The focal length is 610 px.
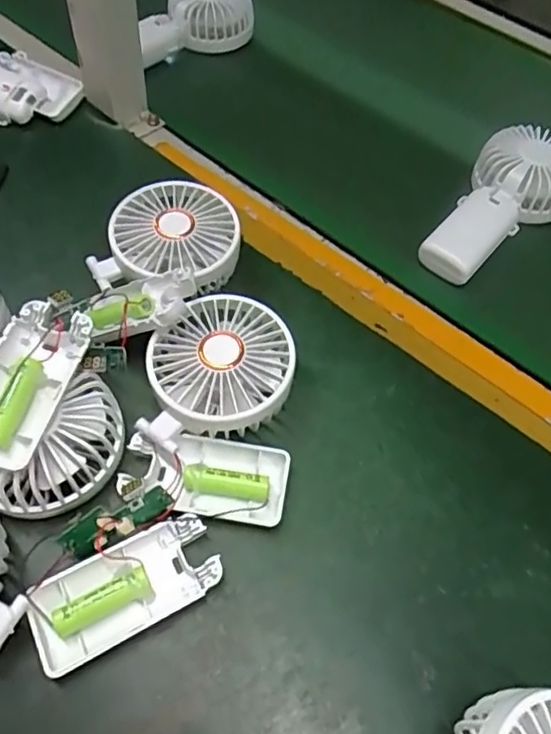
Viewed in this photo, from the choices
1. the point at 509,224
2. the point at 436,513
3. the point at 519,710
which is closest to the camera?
the point at 519,710

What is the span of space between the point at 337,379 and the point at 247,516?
113 millimetres

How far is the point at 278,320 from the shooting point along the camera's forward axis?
0.38 metres

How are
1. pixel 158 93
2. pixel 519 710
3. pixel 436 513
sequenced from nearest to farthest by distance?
pixel 519 710 → pixel 436 513 → pixel 158 93

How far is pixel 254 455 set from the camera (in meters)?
0.37

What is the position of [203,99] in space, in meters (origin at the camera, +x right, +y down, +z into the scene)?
(-0.083, -0.309, 0.683)

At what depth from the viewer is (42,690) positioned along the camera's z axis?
318 mm

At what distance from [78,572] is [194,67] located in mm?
521

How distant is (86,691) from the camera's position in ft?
1.04

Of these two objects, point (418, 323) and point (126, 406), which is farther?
point (418, 323)

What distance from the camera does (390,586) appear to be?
0.34 m

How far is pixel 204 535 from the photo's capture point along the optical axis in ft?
1.15

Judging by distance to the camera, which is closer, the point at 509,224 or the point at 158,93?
the point at 509,224

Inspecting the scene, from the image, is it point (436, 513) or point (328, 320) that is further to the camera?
point (328, 320)

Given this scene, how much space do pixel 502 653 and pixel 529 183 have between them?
0.35 meters

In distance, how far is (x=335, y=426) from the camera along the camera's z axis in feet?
1.27

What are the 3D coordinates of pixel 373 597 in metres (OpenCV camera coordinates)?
(0.054, 0.126, 0.339)

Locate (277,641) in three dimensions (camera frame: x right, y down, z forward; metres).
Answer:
(0.001, 0.143, 0.328)

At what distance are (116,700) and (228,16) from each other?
59.2 centimetres

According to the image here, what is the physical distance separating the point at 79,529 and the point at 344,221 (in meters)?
0.71

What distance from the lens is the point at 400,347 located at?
16.80 inches

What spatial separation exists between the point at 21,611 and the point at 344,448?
19.4 centimetres

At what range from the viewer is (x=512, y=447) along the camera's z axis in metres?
0.39
